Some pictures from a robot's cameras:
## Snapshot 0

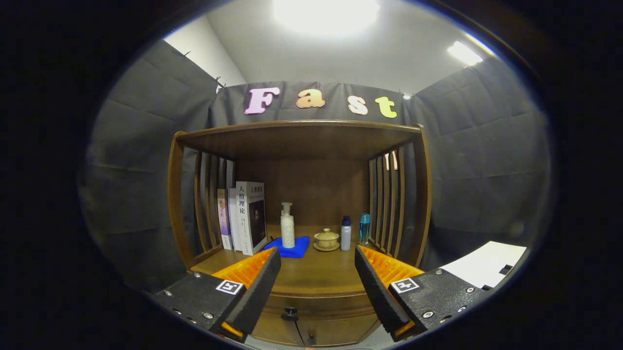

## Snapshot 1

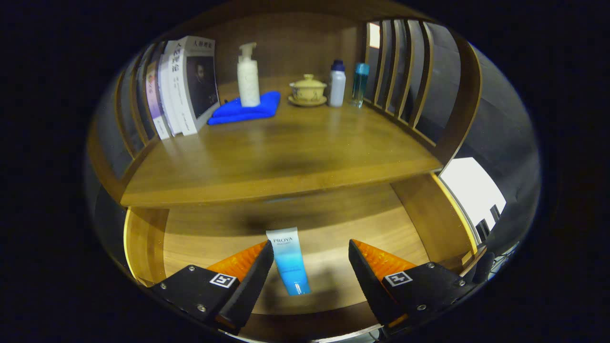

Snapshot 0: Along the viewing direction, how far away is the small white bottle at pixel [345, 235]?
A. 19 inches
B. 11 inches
A. 19 inches
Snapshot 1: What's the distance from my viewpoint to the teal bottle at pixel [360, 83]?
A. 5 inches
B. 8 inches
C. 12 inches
C. 12 inches
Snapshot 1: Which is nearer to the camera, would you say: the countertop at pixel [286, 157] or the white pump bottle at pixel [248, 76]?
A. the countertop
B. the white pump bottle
A. the countertop
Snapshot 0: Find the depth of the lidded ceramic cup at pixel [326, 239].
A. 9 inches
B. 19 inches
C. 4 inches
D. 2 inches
B. 19 inches
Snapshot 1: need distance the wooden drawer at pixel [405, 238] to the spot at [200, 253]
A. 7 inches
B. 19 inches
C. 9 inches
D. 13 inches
D. 13 inches
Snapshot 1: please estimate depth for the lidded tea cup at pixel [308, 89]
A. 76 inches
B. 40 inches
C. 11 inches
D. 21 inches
C. 11 inches
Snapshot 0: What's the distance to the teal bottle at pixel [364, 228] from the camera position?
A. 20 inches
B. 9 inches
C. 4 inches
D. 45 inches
A. 20 inches
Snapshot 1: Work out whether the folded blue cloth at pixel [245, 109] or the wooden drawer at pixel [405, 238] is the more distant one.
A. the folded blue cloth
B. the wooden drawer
A. the folded blue cloth
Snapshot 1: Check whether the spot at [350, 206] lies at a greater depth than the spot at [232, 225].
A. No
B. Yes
B. Yes
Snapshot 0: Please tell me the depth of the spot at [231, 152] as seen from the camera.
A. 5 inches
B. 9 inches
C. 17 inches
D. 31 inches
C. 17 inches
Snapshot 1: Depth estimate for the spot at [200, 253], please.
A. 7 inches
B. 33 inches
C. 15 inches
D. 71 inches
A. 7 inches
